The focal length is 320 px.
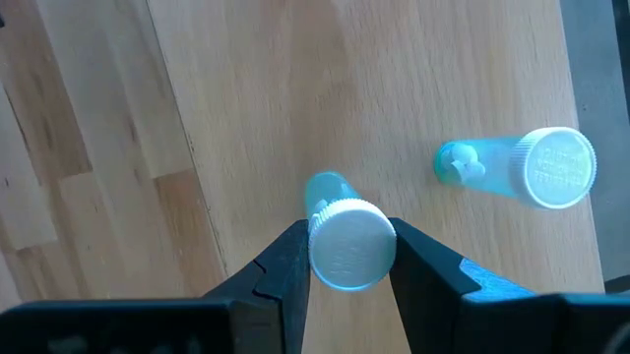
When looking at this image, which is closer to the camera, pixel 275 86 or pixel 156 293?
pixel 275 86

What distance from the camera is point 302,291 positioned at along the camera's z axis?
0.084 m

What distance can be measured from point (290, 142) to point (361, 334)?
0.104 meters

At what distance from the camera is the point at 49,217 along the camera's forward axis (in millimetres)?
267

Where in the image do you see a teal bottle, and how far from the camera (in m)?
[346, 239], 0.091 m

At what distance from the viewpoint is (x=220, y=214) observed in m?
0.147

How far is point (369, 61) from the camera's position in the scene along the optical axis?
15.0 centimetres

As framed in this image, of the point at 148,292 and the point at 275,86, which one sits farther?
the point at 148,292

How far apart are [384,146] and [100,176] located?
0.816 feet

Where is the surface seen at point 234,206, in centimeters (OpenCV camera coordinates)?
(-4.0, 1.4, 14.7)

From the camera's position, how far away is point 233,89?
0.468ft

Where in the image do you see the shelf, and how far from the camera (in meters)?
[395,88], 0.153 meters

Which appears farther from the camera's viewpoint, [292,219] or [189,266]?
[189,266]

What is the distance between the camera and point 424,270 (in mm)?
74

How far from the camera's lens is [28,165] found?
0.859 ft

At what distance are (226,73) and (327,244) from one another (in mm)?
94

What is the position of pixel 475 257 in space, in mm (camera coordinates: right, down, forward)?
(82, 43, 169)

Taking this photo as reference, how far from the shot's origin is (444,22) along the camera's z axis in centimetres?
15.4

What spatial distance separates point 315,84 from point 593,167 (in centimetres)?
10.9
